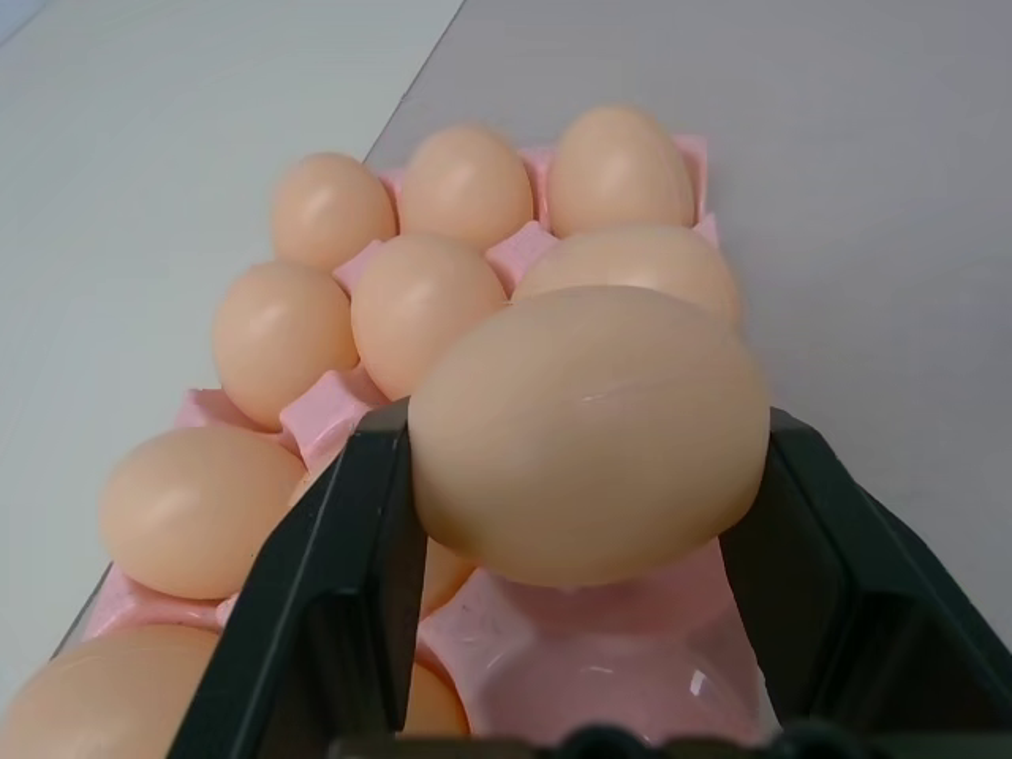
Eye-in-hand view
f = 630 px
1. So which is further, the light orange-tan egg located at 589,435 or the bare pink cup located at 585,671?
the bare pink cup
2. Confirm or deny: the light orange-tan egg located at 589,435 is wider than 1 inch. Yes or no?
yes
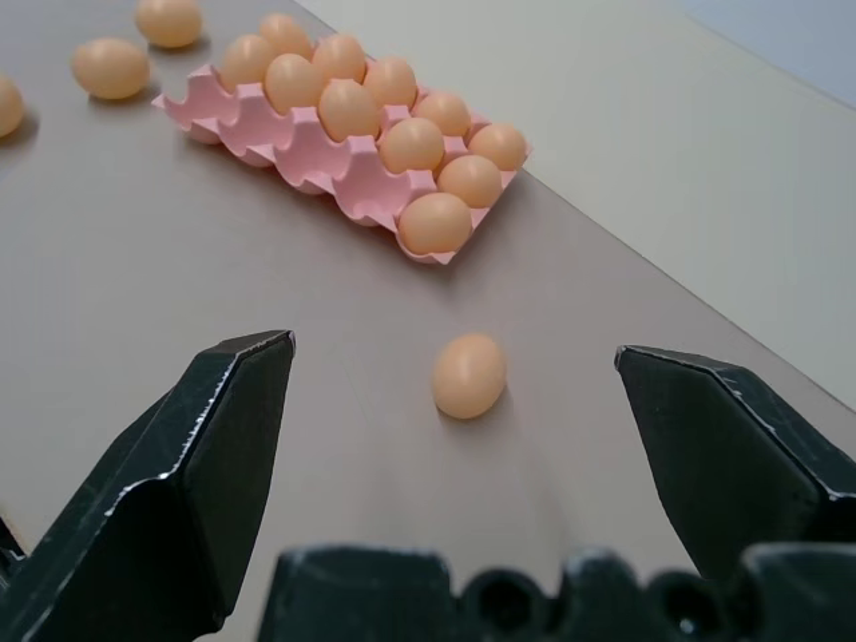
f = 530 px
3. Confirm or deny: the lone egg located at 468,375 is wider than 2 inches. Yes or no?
no
